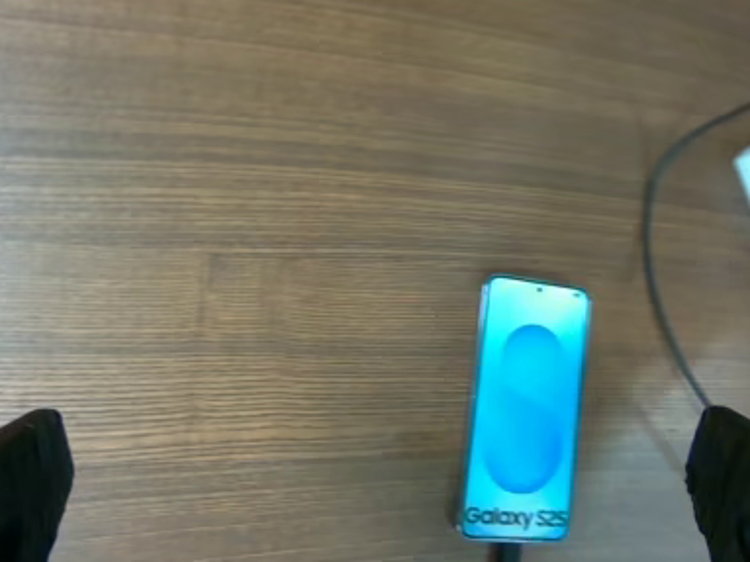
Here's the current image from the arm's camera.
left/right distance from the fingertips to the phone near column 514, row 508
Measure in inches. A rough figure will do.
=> right 3 inches
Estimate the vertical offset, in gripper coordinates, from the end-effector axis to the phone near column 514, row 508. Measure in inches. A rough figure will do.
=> down 9 inches
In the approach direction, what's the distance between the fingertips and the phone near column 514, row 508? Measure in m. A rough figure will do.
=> 0.18 metres
